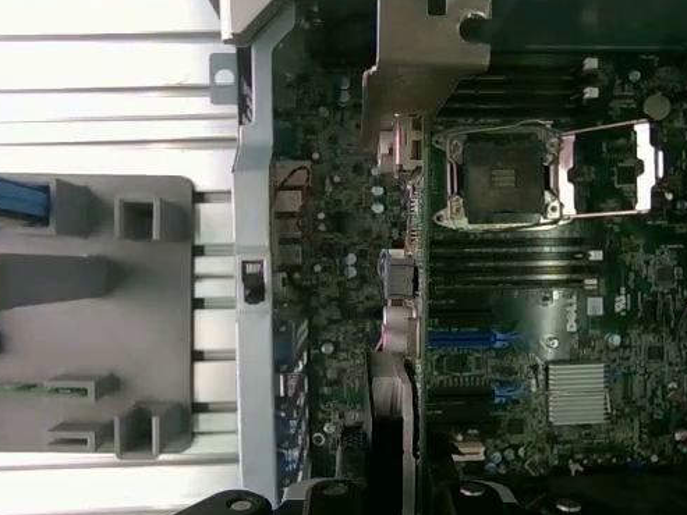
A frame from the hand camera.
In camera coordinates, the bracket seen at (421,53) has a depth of 12.3 centimetres.
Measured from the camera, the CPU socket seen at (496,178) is 39.4 centimetres away.
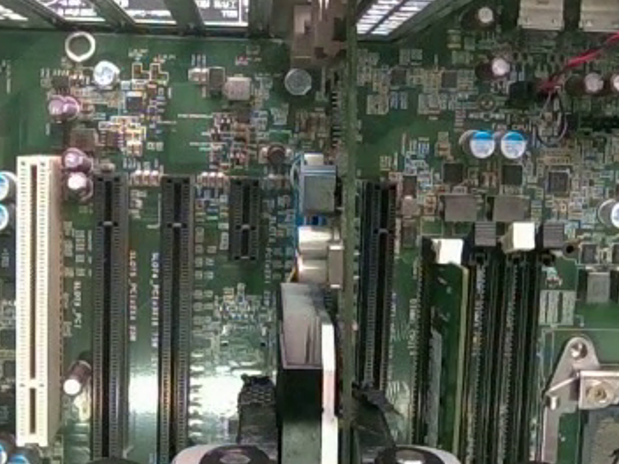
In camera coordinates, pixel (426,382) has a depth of 22.2 centimetres.
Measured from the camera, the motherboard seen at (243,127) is 21.1 centimetres away.
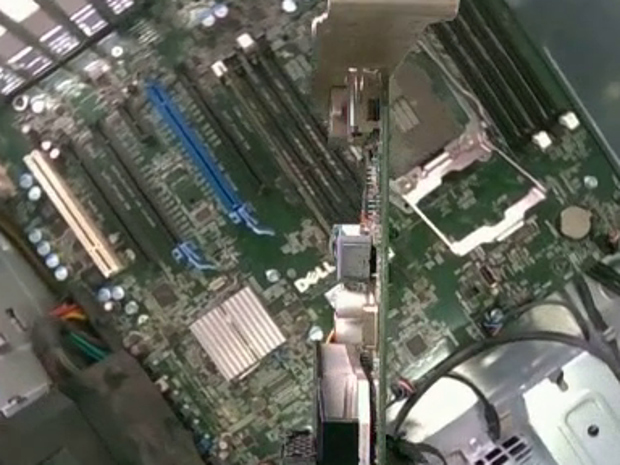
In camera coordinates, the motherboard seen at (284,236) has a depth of 38.9 centimetres.
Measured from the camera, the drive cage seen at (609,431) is 30.9 centimetres away.
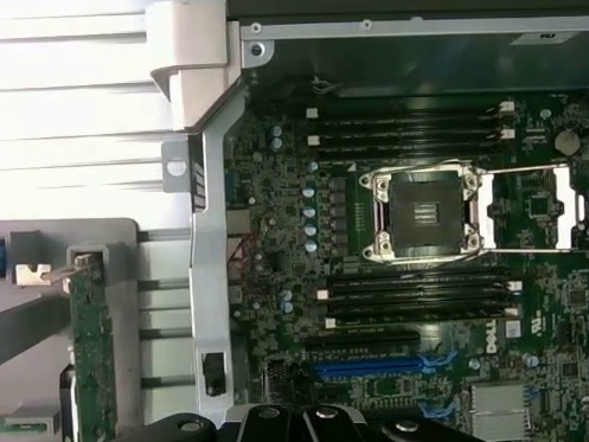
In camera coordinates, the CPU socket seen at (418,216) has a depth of 36.8 centimetres.
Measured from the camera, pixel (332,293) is 35.5 centimetres away.
